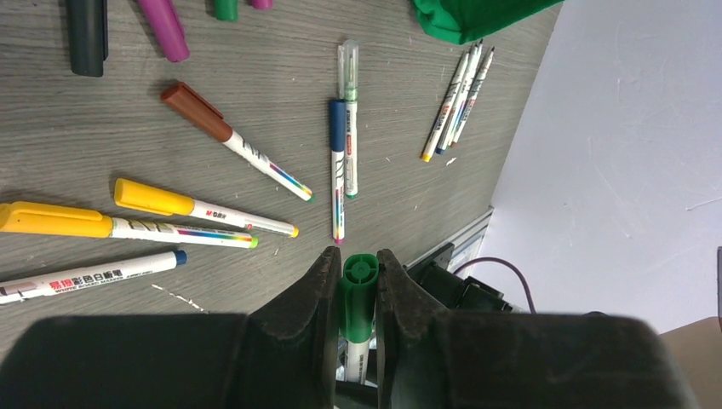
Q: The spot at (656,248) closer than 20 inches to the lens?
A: No
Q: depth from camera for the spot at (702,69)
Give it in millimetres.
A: 552 millimetres
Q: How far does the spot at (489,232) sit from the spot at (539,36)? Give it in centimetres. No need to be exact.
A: 42 centimetres
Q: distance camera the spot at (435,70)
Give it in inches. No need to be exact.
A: 15 inches
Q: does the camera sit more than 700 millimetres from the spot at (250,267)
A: No
